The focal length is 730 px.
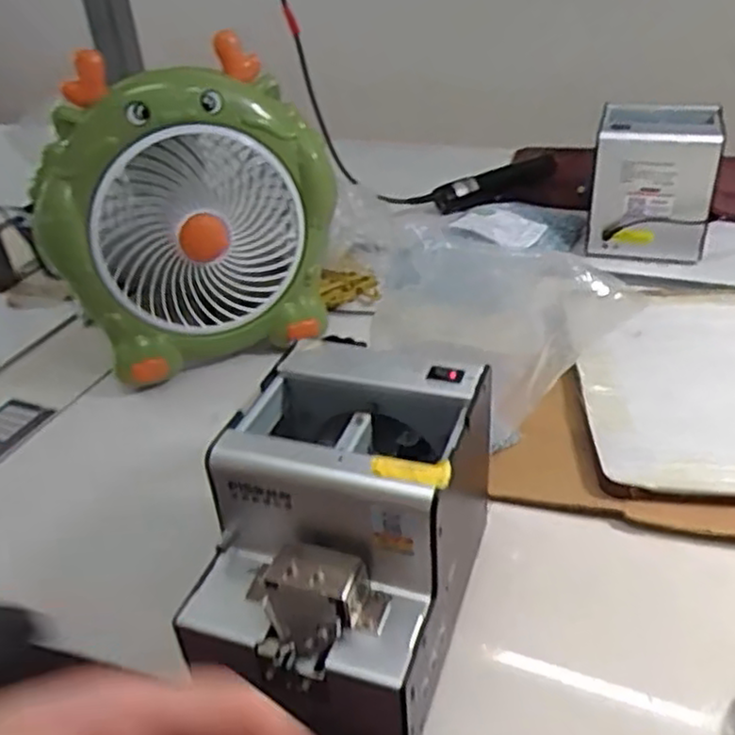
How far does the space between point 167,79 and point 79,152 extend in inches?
3.55

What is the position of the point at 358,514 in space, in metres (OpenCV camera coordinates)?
(-0.004, 0.073, 0.364)

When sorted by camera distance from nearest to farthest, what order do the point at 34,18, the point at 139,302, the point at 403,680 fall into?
the point at 403,680 → the point at 139,302 → the point at 34,18

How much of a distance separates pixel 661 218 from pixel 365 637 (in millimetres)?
609

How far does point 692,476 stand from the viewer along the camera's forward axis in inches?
20.19

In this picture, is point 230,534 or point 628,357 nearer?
point 230,534

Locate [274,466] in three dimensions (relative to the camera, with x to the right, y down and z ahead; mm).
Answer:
(-47, 51, 372)

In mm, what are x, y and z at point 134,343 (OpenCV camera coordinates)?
(-203, -21, 638)

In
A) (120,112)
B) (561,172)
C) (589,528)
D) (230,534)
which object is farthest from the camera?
(561,172)

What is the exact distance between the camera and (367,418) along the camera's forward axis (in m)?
0.41

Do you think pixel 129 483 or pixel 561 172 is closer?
pixel 129 483

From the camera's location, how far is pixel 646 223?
0.79 meters

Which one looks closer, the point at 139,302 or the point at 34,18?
the point at 139,302

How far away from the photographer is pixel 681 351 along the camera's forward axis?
2.127 ft

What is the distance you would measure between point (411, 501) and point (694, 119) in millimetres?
631

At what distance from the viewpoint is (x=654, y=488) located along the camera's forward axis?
51.1 cm

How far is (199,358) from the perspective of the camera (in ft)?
2.22

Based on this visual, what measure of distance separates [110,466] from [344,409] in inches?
10.16

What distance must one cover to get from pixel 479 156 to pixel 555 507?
0.68 meters

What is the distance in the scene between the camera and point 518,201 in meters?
0.89

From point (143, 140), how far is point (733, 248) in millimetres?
640

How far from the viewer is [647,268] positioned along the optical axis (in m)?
0.81

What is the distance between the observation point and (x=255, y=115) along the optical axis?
61.4 centimetres
